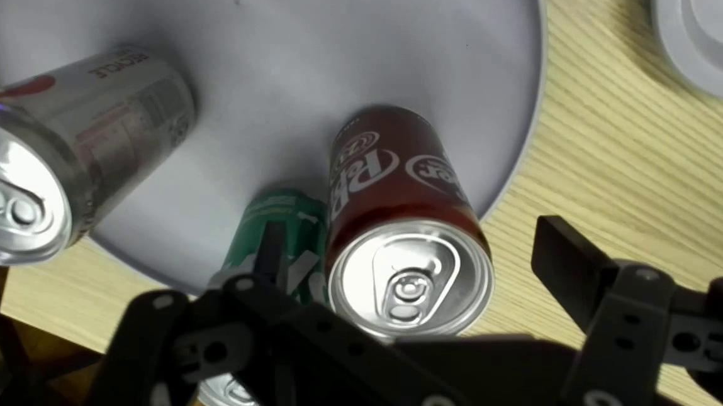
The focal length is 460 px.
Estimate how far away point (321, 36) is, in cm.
21.5
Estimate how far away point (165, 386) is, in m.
0.090
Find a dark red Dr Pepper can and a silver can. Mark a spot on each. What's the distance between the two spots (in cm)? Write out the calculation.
Dark red Dr Pepper can: pixel (367, 171), depth ≈ 17.4 cm
Silver can: pixel (119, 114), depth ≈ 17.1 cm
Gap across the image ≈ 9.5 cm
Depth gap = 17.4 - 17.1 = 0.3 cm
Total distance = √(gap across the image² + depth gap²) = √(9.5² + 0.3²) = 9.5 cm
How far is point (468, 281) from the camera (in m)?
0.148
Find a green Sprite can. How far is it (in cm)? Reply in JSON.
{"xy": [289, 211], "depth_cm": 22.9}
